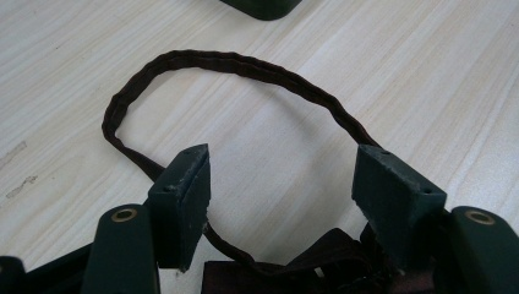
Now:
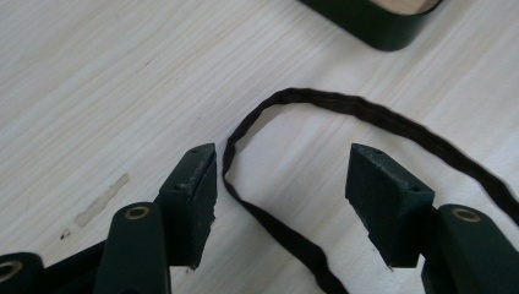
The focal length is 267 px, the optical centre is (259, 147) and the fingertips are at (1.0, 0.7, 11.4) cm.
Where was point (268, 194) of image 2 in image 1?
[153, 145]
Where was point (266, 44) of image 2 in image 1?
[164, 24]
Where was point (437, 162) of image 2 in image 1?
[307, 103]
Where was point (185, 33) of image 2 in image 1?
[95, 21]
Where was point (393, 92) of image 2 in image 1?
[272, 51]
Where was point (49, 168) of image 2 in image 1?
out of view
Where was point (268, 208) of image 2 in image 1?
[152, 156]
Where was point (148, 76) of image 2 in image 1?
[57, 58]
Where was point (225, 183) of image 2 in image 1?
[115, 138]
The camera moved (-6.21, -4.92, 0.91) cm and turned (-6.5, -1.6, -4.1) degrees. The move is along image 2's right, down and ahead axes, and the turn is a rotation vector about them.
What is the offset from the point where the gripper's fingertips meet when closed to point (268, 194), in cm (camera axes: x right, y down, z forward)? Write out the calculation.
In image 1: (153, 145)
Lens distortion: small
Corrected for the turn = (153, 145) rotated by (6.5, 1.6, 4.1) degrees = (162, 107)
Shift in x = 162 − 268 = -106 px
Pixels from centre = 162 − 259 = -97 px
Depth = (focal length × move right − pixels from centre × move ahead) / shift = (267 × (-6.21) − (-97) × 0.91) / (-106) = (-1658.07 − (-88.27)) / (-106) = -1569.8 / (-106) = 14.8 cm
Right of the camera = (x − centre x) × depth / focal length = (268 − 259) × 14.8 / 267 = 0.5 cm
Down from the camera = (y − centre y) × depth / focal length = (194 − 147) × 14.8 / 267 = 2.6 cm
Offset = (right, down, depth) − fingertips = (0.5, 2.6, 14.8) − (1.0, 0.7, 11.4) = (-0.5, 1.9, 3.4) cm
Between the fingers? no
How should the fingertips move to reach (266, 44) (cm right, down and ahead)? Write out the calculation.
In image 1: (164, 24)
Lens distortion: small
Corrected for the turn = (164, 24) rotated by (6.5, 1.6, 4.1) degrees = (177, -20)
Shift in x = 177 − 266 = -89 px
Pixels from centre = 177 − 259 = -82 px
Depth = (focal length × move right − pixels from centre × move ahead) / shift = (267 × (-6.21) − (-82) × 0.91) / (-89) = (-1658.07 − (-74.62)) / (-89) = -1583.45 / (-89) = 17.8 cm
Right of the camera = (x − centre x) × depth / focal length = (266 − 259) × 17.8 / 267 = 0.5 cm
Down from the camera = (y − centre y) × depth / focal length = (44 − 147) × 17.8 / 267 = -6.9 cm
Offset = (right, down, depth) − fingertips = (0.5, -6.9, 17.8) − (1.0, 0.7, 11.4) = (-0.5, -7.6, 6.4) cm
Between the fingers? no
